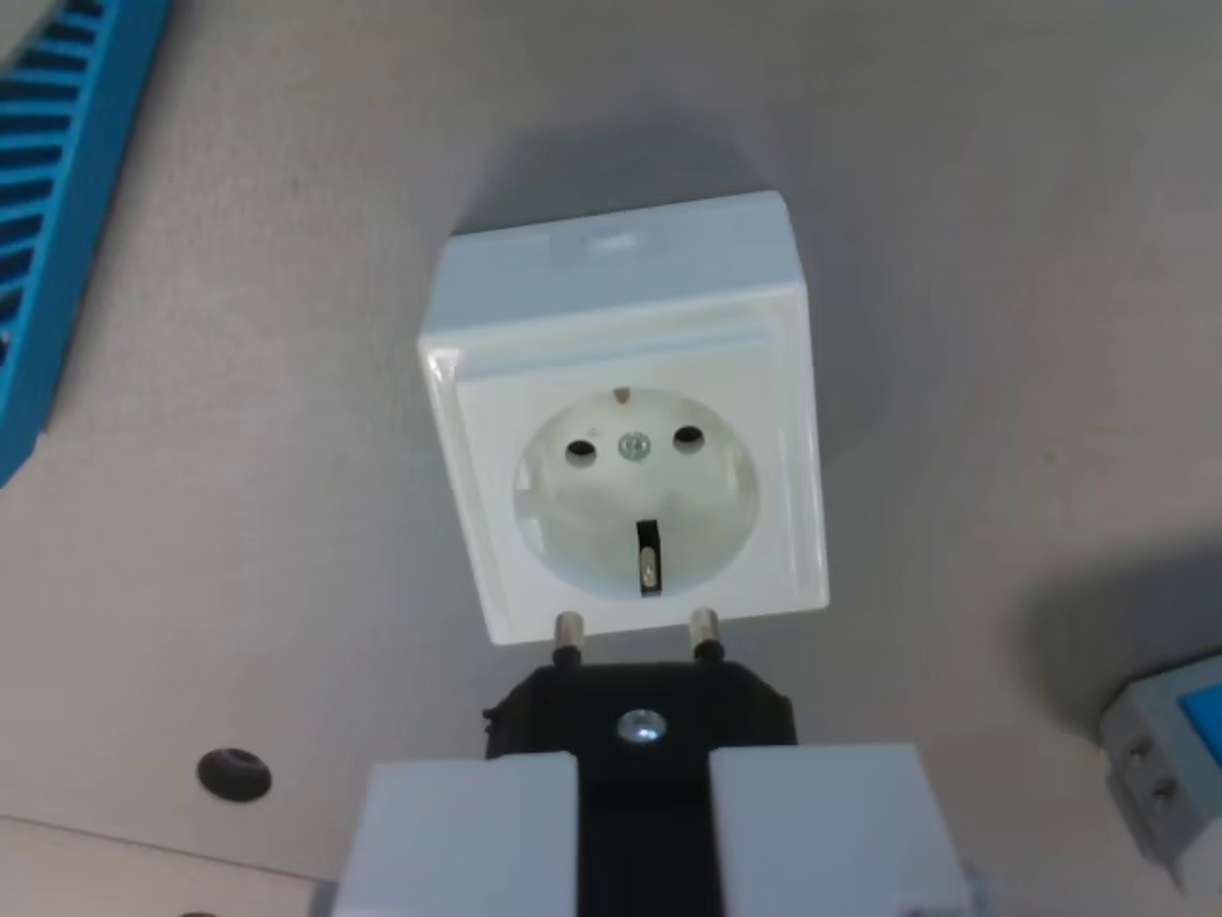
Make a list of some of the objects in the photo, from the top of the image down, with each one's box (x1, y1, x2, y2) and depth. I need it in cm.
- blue plastic basket: [0, 0, 170, 485]; 18.1 cm
- white power socket: [418, 193, 829, 644]; 19.6 cm

